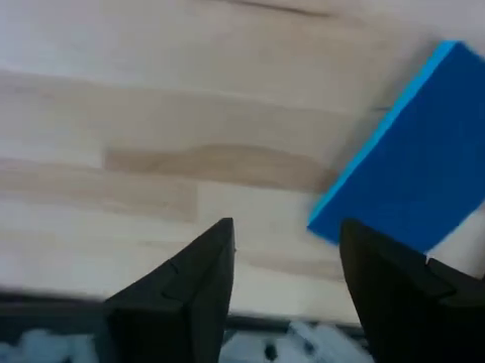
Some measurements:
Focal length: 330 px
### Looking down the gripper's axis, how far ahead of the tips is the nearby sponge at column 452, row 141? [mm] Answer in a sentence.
To be level with the nearby sponge at column 452, row 141, the gripper must still advance 48 millimeters.

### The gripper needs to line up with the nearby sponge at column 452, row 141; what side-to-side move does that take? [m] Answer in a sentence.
The side-to-side move that centers the gripper on the nearby sponge at column 452, row 141 is 0.074 meters to the right.

